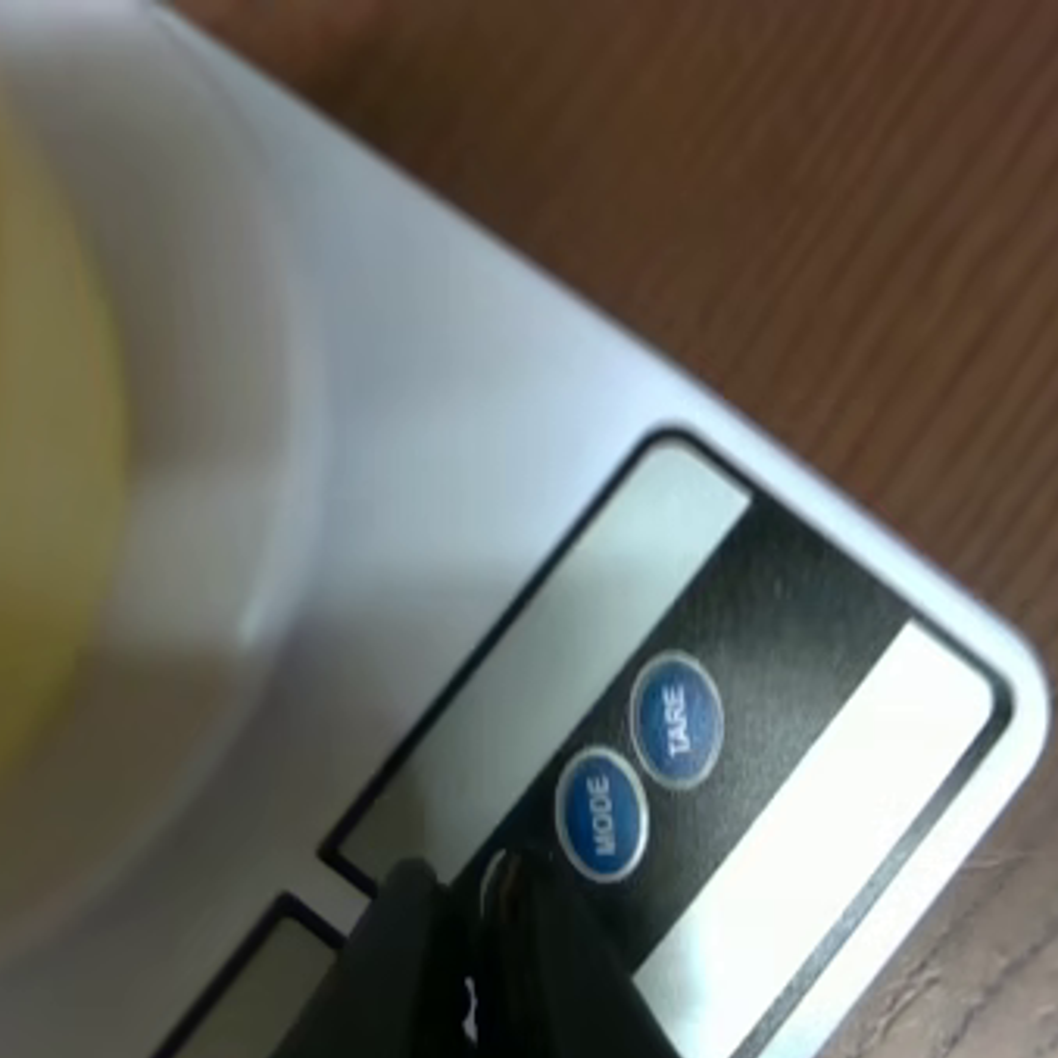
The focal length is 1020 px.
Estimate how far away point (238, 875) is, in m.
0.121
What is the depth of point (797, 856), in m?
0.120
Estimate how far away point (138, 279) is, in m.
0.114
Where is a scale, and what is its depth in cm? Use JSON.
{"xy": [513, 619], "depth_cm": 12.2}
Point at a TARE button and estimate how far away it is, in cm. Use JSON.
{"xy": [603, 800], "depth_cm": 12.0}
